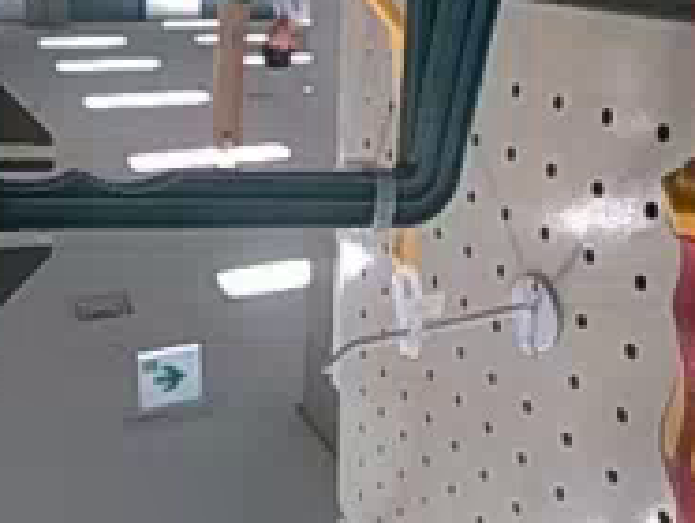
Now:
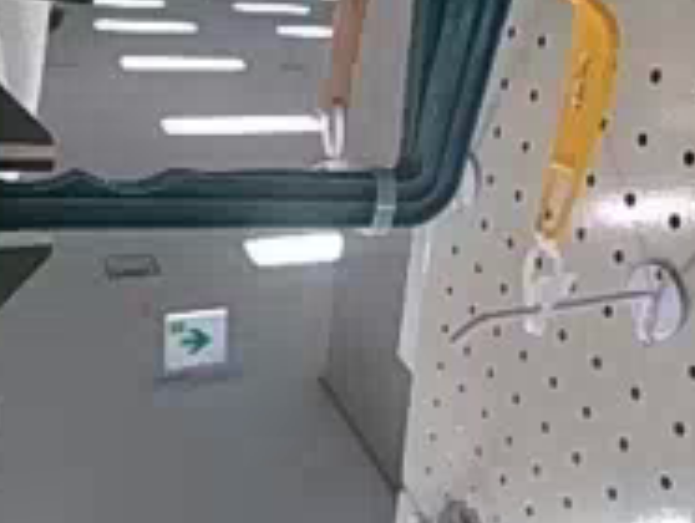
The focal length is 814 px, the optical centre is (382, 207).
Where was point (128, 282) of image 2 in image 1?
[100, 322]
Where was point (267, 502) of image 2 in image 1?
out of view
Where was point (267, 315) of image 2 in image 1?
[239, 348]
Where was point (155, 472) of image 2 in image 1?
[135, 514]
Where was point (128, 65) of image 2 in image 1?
[93, 104]
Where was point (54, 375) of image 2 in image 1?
[27, 423]
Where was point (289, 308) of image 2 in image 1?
[263, 337]
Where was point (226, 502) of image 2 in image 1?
out of view
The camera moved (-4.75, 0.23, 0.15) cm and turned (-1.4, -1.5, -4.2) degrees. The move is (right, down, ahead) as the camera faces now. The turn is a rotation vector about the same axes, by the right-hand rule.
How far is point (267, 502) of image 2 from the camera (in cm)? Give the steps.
Match in image 1: out of view, so can't triangulate
Depth ≈ 245.5 cm
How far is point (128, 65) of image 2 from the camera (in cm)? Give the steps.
Match in image 1: (93, 104)
Lens distortion: small
Corrected for the turn = (93, 104) rotated by (1.4, 1.5, 4.2) degrees = (125, 65)
Disparity in x = 125 − 128 = -3 px, too small to triangulate
Depth ≈ 415.4 cm
